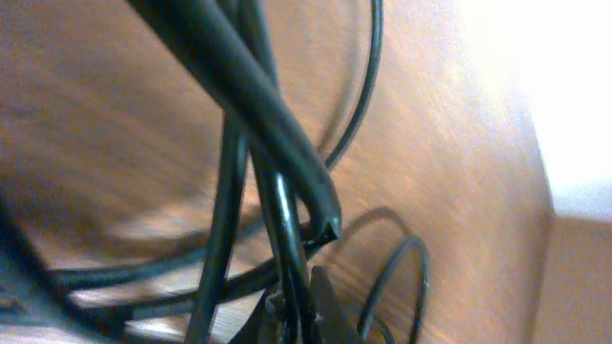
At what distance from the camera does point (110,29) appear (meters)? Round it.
0.10

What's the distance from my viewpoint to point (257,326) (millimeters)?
60

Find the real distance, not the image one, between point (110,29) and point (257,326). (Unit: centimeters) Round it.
10

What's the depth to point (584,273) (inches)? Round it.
27

